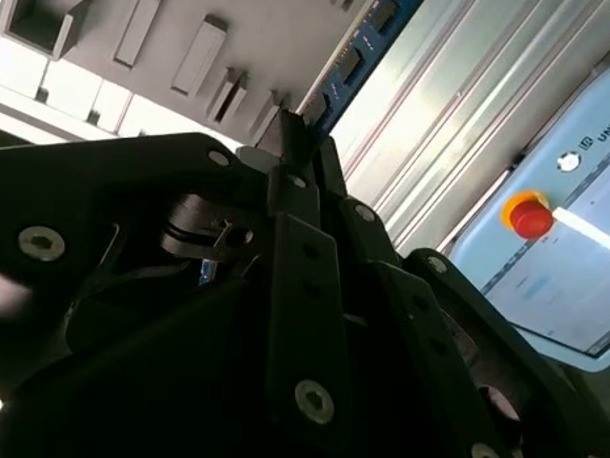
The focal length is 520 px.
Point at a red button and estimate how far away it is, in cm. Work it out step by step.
Pixel: (530, 217)
Endpoints: (513, 228), (548, 211)
Apparent size = √((548 - 513)² + (228 - 211)²) = 39 px
Real size ≈ 2.8 cm
Distance = focal length × real size / apparent size = 520 × 2.8 / 39 = 37.3 cm
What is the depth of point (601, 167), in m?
0.390
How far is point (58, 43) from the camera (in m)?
0.319
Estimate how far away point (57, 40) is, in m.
0.337
